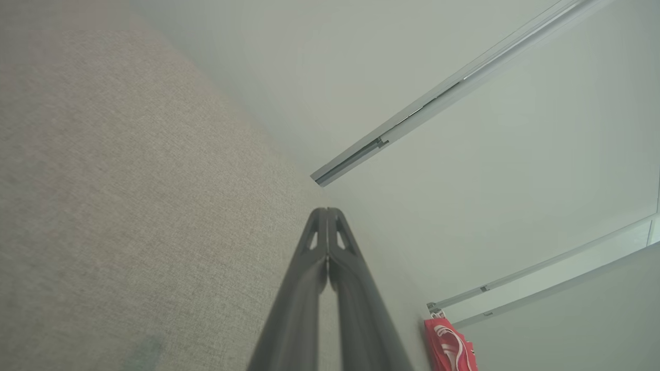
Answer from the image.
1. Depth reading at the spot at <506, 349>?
1.035 metres
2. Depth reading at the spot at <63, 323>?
0.121 metres
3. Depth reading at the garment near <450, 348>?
0.458 metres
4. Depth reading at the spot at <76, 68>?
0.202 metres
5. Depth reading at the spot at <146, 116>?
0.234 metres
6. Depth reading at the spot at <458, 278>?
1.208 metres
